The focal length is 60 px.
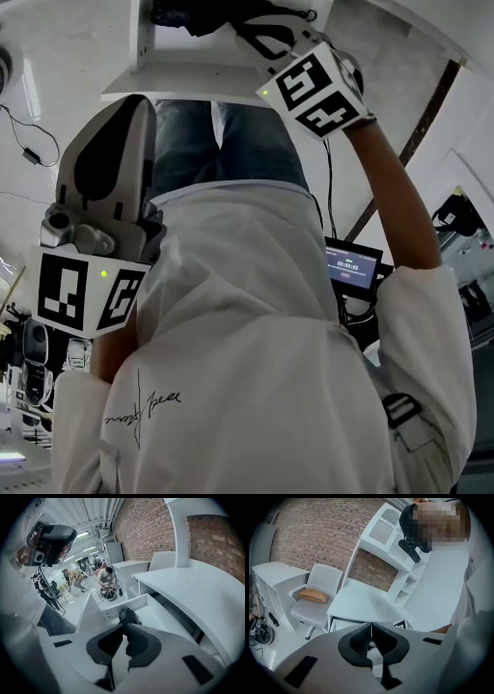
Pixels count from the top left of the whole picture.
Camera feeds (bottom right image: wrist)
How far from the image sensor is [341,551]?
24.18 inches

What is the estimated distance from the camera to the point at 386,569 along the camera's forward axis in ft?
2.901

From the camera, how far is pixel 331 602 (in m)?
0.708

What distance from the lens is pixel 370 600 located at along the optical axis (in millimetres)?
613

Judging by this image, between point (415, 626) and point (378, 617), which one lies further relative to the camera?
point (415, 626)

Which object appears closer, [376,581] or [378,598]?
[378,598]

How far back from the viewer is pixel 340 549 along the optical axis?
0.597 m

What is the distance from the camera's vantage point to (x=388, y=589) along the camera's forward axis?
1070 millimetres

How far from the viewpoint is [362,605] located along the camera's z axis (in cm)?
47.0

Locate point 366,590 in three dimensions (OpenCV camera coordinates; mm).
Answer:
(-78, -71, 819)

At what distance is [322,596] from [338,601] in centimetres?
41.9

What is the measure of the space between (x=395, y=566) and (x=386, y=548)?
36.1cm

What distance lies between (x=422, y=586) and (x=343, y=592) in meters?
1.236

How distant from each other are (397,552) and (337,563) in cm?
88.4

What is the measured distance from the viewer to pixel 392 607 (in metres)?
0.700

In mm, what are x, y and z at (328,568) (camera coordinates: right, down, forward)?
(-578, -366, 634)

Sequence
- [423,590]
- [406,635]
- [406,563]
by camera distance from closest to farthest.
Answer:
[406,635]
[406,563]
[423,590]
